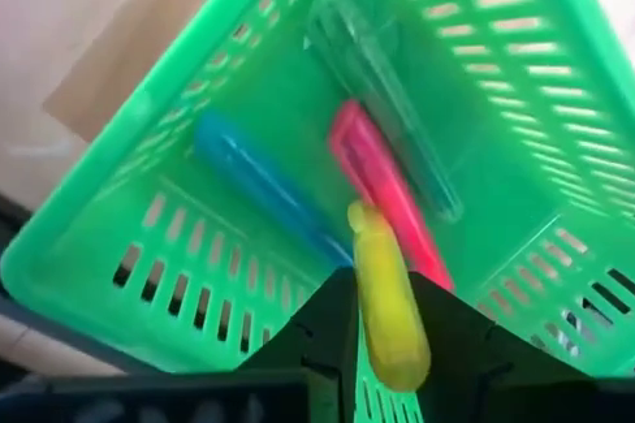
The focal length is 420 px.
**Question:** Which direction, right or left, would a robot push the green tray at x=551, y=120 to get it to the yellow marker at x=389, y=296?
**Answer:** Left.

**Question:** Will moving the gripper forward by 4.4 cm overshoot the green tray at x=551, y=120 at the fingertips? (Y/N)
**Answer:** Y.

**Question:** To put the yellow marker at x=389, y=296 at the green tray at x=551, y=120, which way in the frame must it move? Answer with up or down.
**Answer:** Up.

